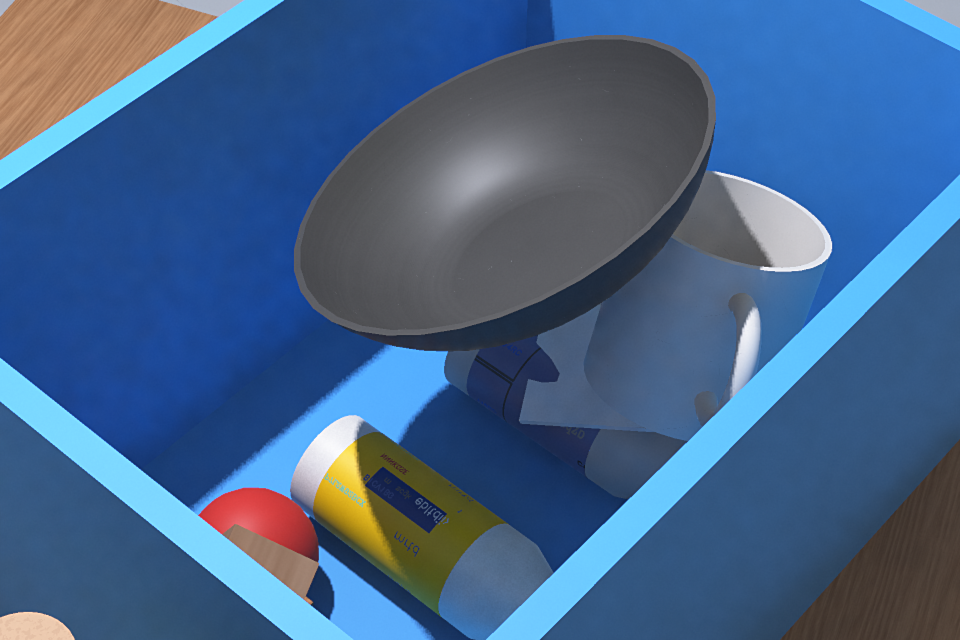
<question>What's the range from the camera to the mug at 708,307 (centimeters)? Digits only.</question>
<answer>76.0</answer>
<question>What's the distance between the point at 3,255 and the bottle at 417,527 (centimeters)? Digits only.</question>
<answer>21.6</answer>
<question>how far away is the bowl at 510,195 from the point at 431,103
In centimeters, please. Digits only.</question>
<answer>5.6</answer>
